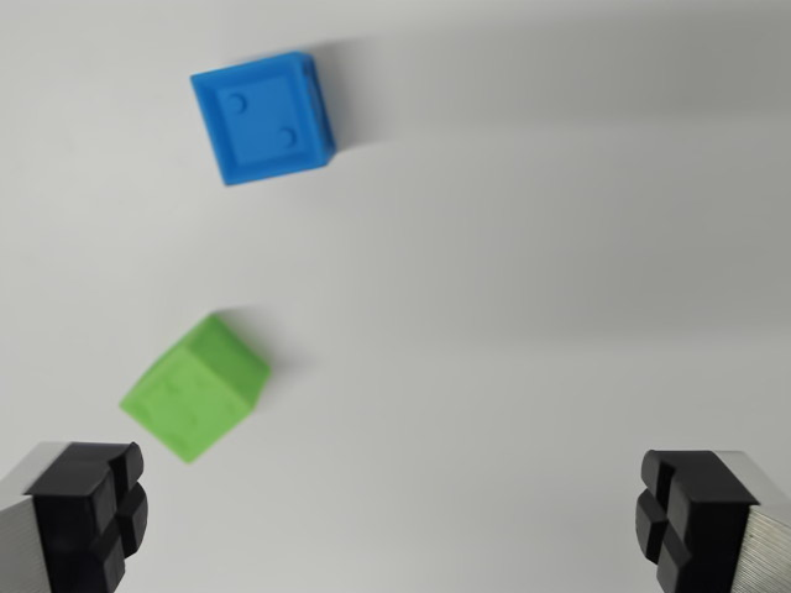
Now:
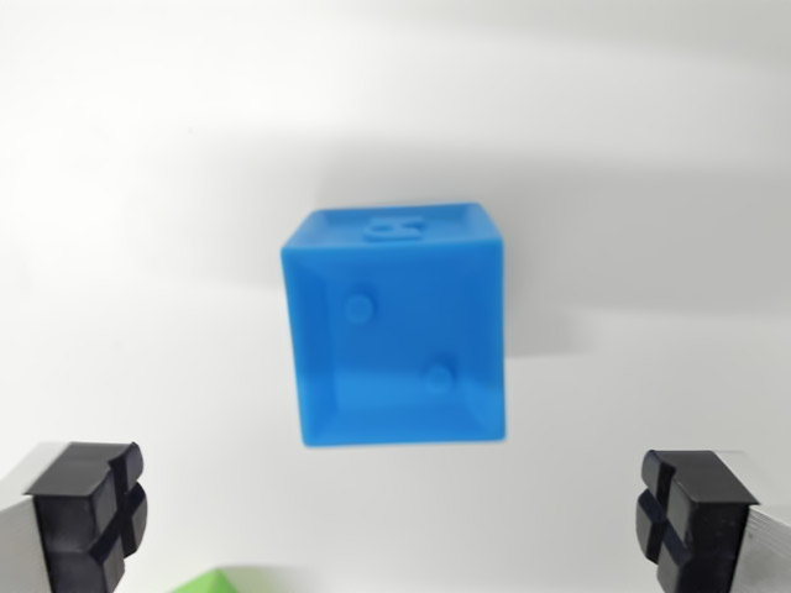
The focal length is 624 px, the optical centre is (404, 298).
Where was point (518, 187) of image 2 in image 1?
[329, 43]
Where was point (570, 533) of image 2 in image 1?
[412, 254]
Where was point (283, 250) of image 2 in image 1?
[191, 79]
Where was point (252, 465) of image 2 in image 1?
[218, 240]
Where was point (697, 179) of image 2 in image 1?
[428, 20]
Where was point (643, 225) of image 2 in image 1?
[405, 53]
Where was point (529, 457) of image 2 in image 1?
[376, 210]
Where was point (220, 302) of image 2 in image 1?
[180, 141]
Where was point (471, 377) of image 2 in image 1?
[301, 136]
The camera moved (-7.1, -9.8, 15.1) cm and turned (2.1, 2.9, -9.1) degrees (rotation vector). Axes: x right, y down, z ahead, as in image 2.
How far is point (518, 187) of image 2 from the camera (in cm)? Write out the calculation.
Same point in image 1: (329, 43)
Lens distortion: small
Corrected for the turn = (329, 43) rotated by (-2.1, -2.9, 9.1) degrees = (337, 57)
Disparity in x = 337 − 518 = -181 px
Pixels from centre = 337 − 404 = -67 px
Depth = (focal length × move right − pixels from centre × move ahead) ÷ disparity = (624 × (-7.1) − (-67) × 15.1) ÷ (-181) = (-4430.4 − (-1011.7)) ÷ (-181) = -3418.7 ÷ (-181) = 18.9 cm
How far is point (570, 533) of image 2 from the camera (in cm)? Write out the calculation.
Same point in image 1: (412, 254)
Lens distortion: small
Corrected for the turn = (412, 254) rotated by (-2.1, -2.9, 9.1) degrees = (386, 276)
Disparity in y = 276 − 533 = -257 px
Pixels from centre = 276 − 298 = -22 px
Depth = (focal length × move down − pixels from centre × move ahead) ÷ disparity = (624 × (-9.8) − (-22) × 15.1) ÷ (-257) = (-6115.2 − (-332.2)) ÷ (-257) = -5783 ÷ (-257) = 22.5 cm
